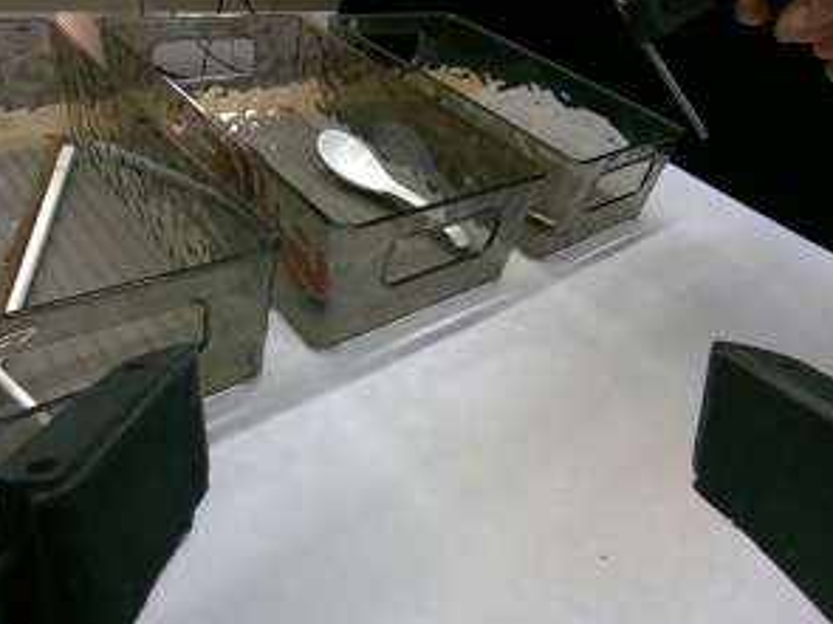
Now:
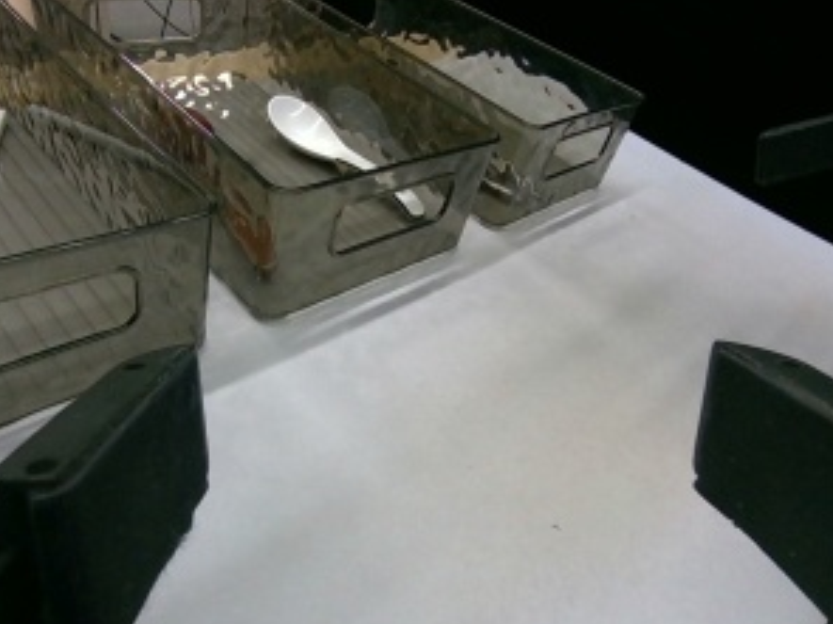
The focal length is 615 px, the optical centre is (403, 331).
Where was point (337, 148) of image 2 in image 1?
[383, 181]
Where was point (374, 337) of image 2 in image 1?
[422, 366]
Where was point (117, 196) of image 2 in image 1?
[181, 229]
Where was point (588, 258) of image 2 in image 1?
[629, 289]
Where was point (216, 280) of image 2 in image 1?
[274, 311]
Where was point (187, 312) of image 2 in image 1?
[247, 342]
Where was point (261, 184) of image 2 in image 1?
[321, 221]
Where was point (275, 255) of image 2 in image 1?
[330, 287]
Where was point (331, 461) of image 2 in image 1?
[384, 488]
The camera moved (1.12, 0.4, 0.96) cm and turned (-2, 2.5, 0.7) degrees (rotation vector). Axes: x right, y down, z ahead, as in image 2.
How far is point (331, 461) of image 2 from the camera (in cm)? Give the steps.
Same point in image 1: (384, 488)
Lens distortion: small
With the camera's turn undone = (384, 488) rotated by (2, -2.5, -0.7) degrees = (359, 466)
Shift in x = 359 - 331 = 28 px
Pixels from centre = 359 - 403 = -44 px
Depth = (focal length * move right - pixels from centre * move ahead) / shift = (615 * 1.12 - (-44) * 0.96) / 28 = (688.8 - (-42.24)) / 28 = 731.04 / 28 = 26.1 cm
